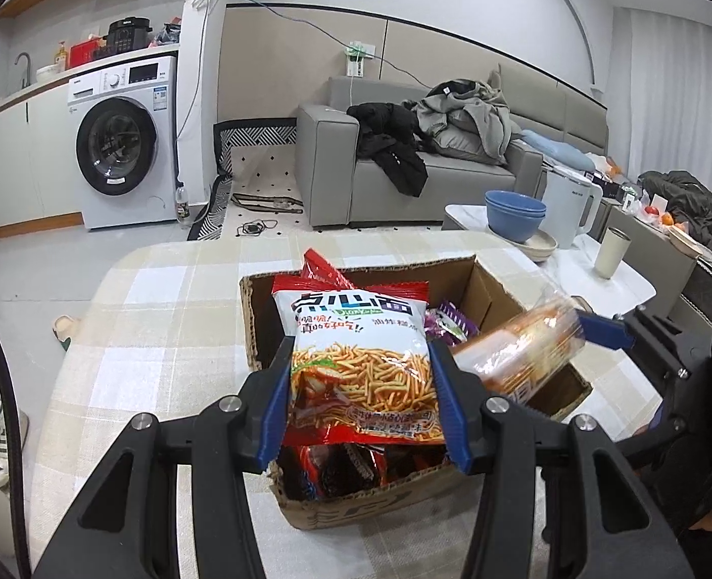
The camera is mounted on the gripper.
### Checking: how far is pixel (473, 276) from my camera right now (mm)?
317

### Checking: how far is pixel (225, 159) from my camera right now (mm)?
2021

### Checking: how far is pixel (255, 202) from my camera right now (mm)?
2018

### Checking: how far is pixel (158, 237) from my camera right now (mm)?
1511

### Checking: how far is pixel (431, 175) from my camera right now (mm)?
1708

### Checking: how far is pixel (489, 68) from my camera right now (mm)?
1998

